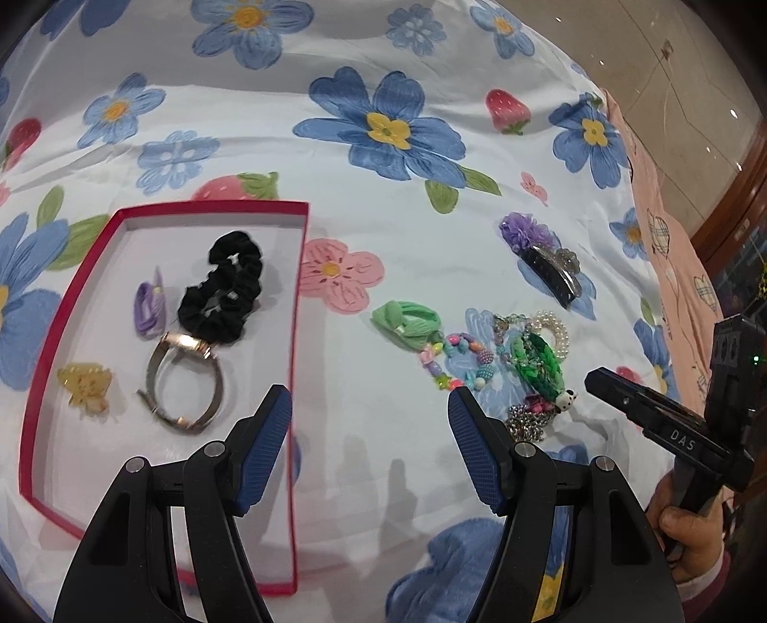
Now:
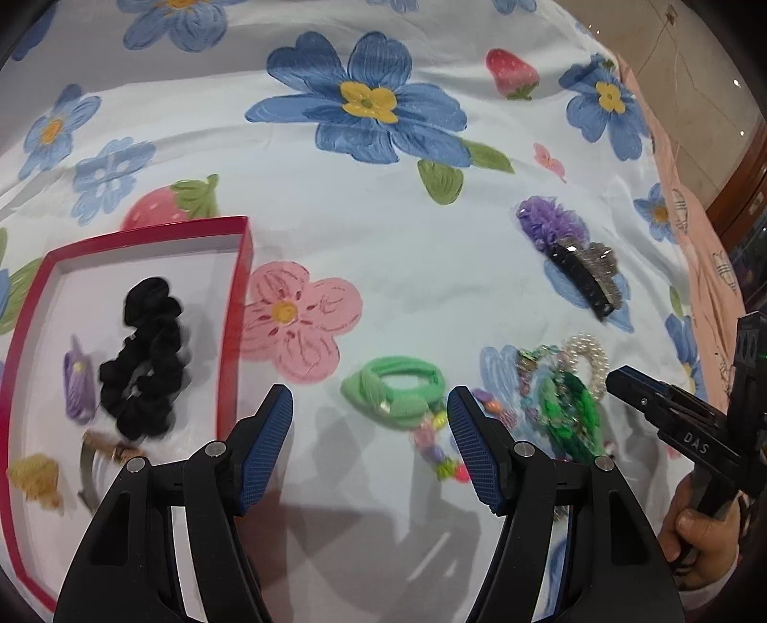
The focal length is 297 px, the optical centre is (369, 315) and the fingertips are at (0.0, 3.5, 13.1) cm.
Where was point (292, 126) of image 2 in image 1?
[331, 144]
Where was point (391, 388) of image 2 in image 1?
[405, 318]
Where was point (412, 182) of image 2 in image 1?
[420, 195]
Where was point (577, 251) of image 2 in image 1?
[546, 254]
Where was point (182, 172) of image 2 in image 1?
[246, 167]
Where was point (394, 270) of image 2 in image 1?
[406, 251]
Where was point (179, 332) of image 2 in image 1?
[261, 268]
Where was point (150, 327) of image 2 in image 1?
[235, 263]
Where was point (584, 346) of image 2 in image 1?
[547, 319]
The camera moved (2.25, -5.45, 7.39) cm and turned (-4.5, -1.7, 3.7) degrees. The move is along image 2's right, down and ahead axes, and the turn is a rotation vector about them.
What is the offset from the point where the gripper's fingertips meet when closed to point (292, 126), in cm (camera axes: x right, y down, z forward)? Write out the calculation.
In image 1: (331, 144)
Lens distortion: too large to triangulate
Depth ≈ 25.1 cm
Right of the camera ≈ -7.9 cm
Down from the camera ≈ -19.3 cm
Offset = (right, down, depth) − fingertips = (-7.9, -19.3, 25.1) − (0.0, 3.5, 13.1) = (-7.9, -22.8, 12.0) cm
Between the fingers? no
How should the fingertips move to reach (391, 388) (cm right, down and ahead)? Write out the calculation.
In image 1: (405, 318)
Lens distortion: small
Without the rotation = (405, 318) rotated by (4.5, 1.7, -3.7) degrees = (413, 292)
Shift in y = 292 − 388 = -96 px
Pixels from centre = 292 − 315 = -23 px
Depth = (focal length × move down − pixels from centre × move ahead) ÷ shift = (297 × (-5.45) − (-23) × 7.39) ÷ (-96) = (-1618.65 − (-169.97)) ÷ (-96) = -1448.68 ÷ (-96) = 15.1 cm
Right of the camera = (x − centre x) × depth ÷ focal length = (391 − 369) × 15.1 ÷ 297 = 1.1 cm
Down from the camera = (y − centre y) × depth ÷ focal length = (388 − 315) × 15.1 ÷ 297 = 3.7 cm
Offset = (right, down, depth) − fingertips = (1.1, 3.7, 15.1) − (0.0, 3.5, 13.1) = (1.1, 0.2, 2.0) cm
Between the fingers? no
